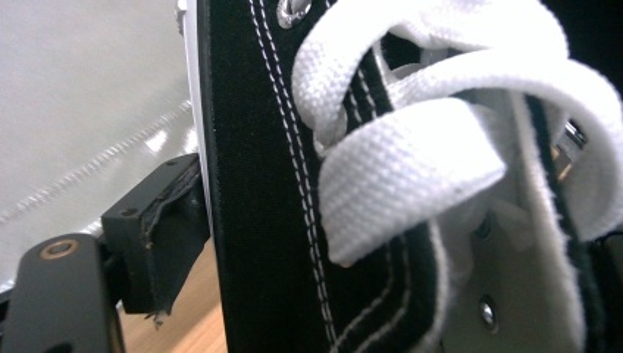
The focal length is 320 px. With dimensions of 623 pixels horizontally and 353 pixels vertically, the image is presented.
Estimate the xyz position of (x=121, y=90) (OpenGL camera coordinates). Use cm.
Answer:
(-20.3, 9.2, -33.9)

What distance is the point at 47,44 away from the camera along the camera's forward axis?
334 mm

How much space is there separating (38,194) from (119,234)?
303 millimetres

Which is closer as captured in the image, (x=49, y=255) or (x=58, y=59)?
(x=49, y=255)

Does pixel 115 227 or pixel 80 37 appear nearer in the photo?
pixel 115 227

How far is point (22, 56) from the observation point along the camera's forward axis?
32.3 cm

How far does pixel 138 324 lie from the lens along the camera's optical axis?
0.280 meters

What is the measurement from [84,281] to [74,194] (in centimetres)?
29.8

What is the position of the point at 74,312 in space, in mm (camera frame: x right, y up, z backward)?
(-39, -23, -53)

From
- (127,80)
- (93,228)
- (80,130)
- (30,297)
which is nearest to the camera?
(30,297)

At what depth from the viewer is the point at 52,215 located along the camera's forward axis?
0.287 m

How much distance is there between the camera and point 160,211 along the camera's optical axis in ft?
0.245

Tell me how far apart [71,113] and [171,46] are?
0.130 meters

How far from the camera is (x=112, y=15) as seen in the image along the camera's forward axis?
0.363 meters

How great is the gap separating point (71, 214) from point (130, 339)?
12.5 centimetres

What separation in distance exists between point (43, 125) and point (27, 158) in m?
0.035

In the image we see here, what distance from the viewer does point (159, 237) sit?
0.243 feet

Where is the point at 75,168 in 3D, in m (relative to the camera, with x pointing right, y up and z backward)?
(-0.226, 0.007, -0.304)

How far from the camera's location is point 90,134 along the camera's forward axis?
0.317 metres

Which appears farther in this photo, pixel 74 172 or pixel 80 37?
pixel 80 37

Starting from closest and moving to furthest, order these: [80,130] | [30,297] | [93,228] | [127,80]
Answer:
[30,297] < [93,228] < [80,130] < [127,80]

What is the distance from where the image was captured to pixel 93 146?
0.314 meters

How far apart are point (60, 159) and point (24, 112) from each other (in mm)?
61
